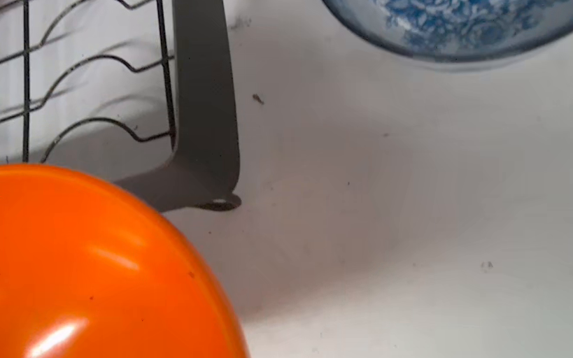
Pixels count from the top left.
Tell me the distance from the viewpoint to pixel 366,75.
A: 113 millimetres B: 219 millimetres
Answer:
B
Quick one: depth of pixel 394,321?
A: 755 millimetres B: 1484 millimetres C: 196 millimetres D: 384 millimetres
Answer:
C
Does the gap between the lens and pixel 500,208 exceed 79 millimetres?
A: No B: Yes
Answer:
B
